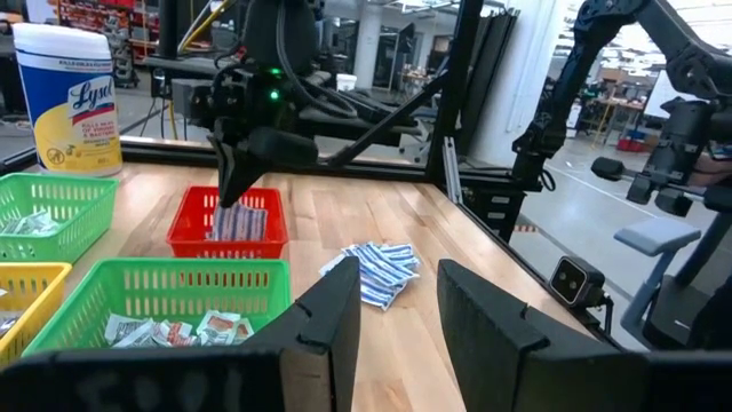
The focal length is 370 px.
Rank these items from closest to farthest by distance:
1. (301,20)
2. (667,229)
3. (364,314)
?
1. (301,20)
2. (364,314)
3. (667,229)

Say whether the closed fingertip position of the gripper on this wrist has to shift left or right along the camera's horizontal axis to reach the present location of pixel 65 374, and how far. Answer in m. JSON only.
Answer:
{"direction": "left", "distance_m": 0.040}

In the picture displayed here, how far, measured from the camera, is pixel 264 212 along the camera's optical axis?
46.5 centimetres

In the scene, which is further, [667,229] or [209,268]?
[667,229]

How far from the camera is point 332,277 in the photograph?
0.295ft

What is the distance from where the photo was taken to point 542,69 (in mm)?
3013

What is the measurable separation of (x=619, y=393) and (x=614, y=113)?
470.6cm

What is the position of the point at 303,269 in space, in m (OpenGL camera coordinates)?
(-0.078, -0.072, -0.442)

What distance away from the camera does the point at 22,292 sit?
0.925 feet

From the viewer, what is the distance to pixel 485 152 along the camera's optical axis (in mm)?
3438

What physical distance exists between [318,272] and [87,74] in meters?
0.424

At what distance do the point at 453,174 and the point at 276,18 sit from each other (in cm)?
50.0

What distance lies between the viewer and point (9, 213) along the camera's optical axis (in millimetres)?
401

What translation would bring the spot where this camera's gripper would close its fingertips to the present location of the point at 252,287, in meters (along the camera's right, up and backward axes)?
(-0.116, -0.052, -0.224)

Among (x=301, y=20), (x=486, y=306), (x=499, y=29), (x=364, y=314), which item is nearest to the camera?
(x=486, y=306)

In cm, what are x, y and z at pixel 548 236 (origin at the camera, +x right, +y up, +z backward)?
(111.3, -16.9, -229.4)

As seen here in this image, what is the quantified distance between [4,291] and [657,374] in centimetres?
36.1

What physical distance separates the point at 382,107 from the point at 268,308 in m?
0.756

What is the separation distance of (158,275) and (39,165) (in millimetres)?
429

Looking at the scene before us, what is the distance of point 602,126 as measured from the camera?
394.3 cm

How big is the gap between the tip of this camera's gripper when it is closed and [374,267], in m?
0.343

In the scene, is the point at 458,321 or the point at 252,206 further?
the point at 252,206

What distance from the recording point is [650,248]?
2.508ft

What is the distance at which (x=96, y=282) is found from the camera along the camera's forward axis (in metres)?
0.280

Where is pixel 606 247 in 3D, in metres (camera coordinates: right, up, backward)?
(1.433, -0.233, -2.218)

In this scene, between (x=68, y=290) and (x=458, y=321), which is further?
(x=68, y=290)

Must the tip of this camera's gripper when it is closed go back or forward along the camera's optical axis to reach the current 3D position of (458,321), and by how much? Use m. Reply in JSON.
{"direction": "back", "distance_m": 0.021}
